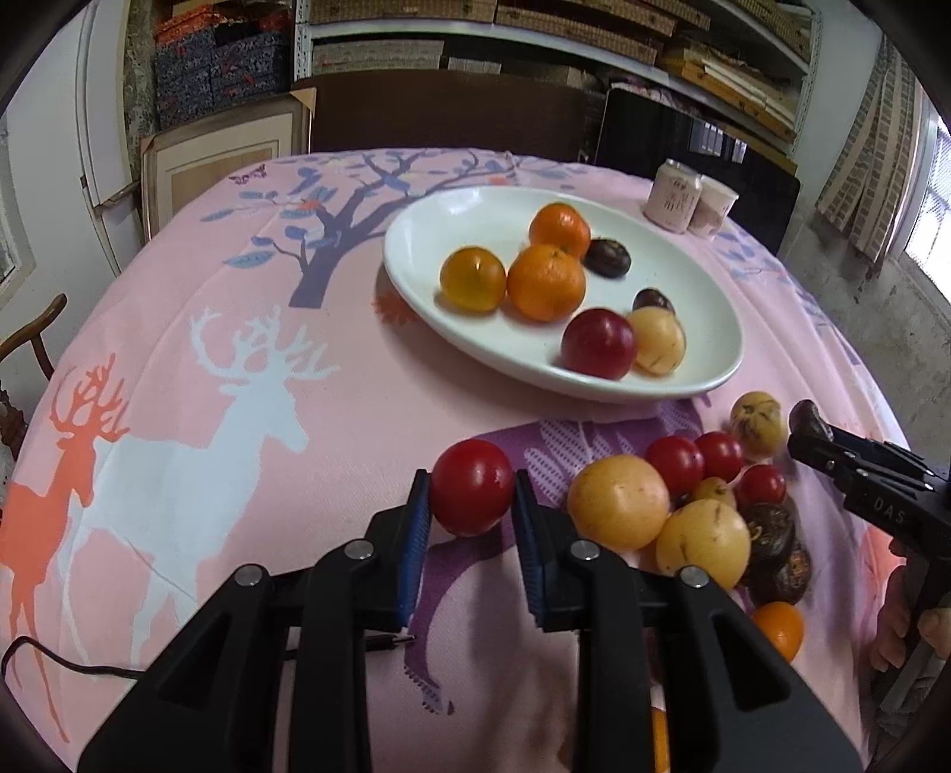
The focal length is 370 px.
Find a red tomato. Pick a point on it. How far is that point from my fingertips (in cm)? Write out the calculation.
Where the fingertips would meet: pixel (469, 487), depth ≈ 13.1 cm
Red tomato: pixel (471, 497), depth ≈ 10.6 cm
Forward = object depth − fingertip depth = 10.6 − 13.1 = -2.5 cm
Right of the fingertips ≈ 0.1 cm
Down from the fingertips ≈ -0.3 cm
Straight-line distance = √(forward² + right² + down²) = √((-2.5)² + 0.1² + (-0.3)²) = 2.5 cm
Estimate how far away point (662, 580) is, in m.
0.068
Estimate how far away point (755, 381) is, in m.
0.222
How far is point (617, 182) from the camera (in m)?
0.494
